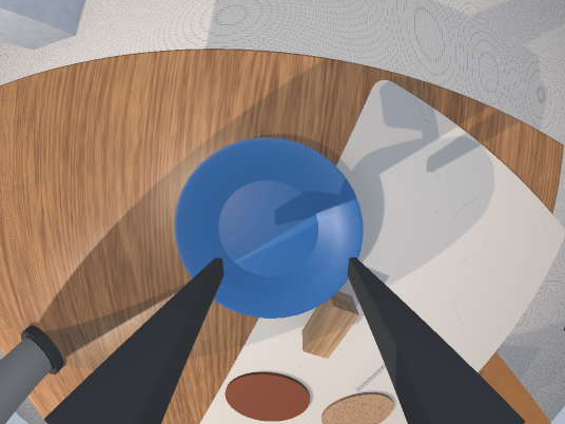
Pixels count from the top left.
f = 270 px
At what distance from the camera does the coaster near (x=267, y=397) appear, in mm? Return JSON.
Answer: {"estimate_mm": 256}
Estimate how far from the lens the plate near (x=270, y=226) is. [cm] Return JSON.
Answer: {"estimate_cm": 20.7}
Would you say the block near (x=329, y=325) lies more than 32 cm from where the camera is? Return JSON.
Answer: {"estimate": false}
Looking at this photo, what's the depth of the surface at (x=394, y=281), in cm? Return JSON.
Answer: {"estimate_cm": 21.9}
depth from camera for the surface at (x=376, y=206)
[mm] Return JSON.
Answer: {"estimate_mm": 204}
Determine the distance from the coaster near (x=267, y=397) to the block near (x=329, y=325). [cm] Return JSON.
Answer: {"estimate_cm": 14.6}
